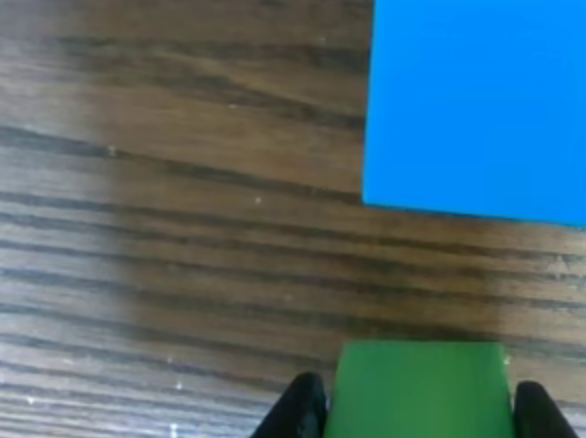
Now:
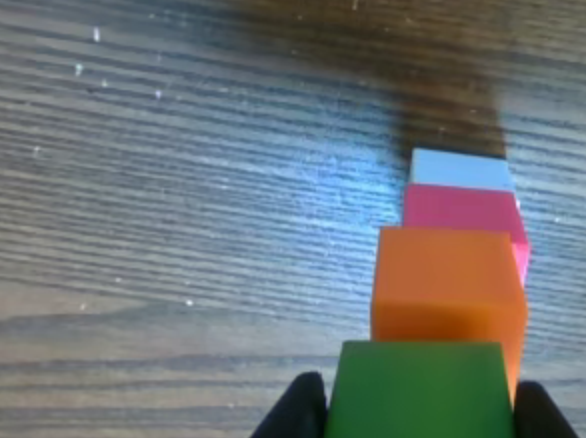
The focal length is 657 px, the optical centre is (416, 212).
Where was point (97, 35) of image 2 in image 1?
out of view
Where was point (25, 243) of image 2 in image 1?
out of view
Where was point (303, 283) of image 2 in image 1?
out of view
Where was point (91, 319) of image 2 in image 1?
out of view
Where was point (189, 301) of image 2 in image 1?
out of view
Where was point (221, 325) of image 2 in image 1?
out of view
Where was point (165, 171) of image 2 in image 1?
out of view
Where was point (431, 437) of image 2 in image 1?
on the gripper
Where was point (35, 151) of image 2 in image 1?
out of view
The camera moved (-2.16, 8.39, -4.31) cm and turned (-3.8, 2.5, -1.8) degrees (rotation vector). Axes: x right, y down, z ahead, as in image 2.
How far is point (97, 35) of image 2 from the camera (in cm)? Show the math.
Same point in image 1: out of view, so can't triangulate
Depth by eye ~ 16.3 cm
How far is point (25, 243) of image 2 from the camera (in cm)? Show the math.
Same point in image 1: out of view, so can't triangulate
Depth by eye ~ 18.8 cm
